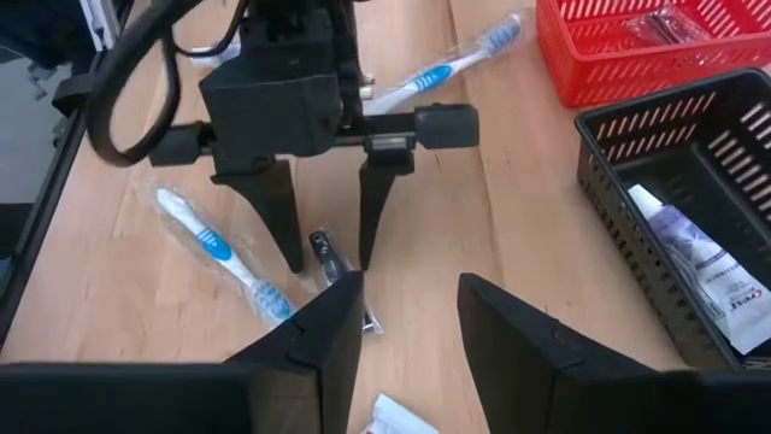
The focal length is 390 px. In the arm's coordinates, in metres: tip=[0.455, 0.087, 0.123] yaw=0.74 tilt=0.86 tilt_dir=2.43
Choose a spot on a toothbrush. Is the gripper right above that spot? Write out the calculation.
Toothbrush: at (269, 301)
Spot straight below the gripper: (431, 360)
Gap right in the image ~ -0.096 m
Gap up in the image ~ 0.032 m
Image right, in the arm's axes = (cos(yaw), sin(yaw)) = (cos(0.74), sin(0.74)) = (0.738, 0.674)
Image up, in the arm's axes = (-sin(yaw), cos(yaw)) = (-0.674, 0.738)
Move = gap right * image right + gap up * image up = -0.096 * (0.738, 0.674) + 0.032 * (-0.674, 0.738) = (-0.092, -0.041) m
Goal = tip + move = (0.455, 0.087) + (-0.092, -0.041) = (0.363, 0.046) m
Length of the move = sqrt((-0.092)**2 + (-0.041)**2) = 0.101 m
Lined up (within 0.02 m)? 0.101 >= 0.02, so no
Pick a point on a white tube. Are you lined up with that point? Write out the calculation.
White tube: at (735, 295)
Spot straight below the gripper: (431, 360)
Gap right in the image ~ 0.162 m
Gap up in the image ~ 0.026 m
Image right, in the arm's axes = (cos(yaw), sin(yaw)) = (cos(0.74), sin(0.74)) = (0.738, 0.674)
Image up, in the arm's axes = (-sin(yaw), cos(yaw)) = (-0.674, 0.738)
Move = gap right * image right + gap up * image up = 0.162 * (0.738, 0.674) + 0.026 * (-0.674, 0.738) = (0.102, 0.128) m
Goal = tip + move = (0.455, 0.087) + (0.102, 0.128) = (0.557, 0.215) m
Length of the move = sqrt(0.102**2 + 0.128**2) = 0.164 m
Lined up (within 0.02 m)? 0.164 >= 0.02, so no
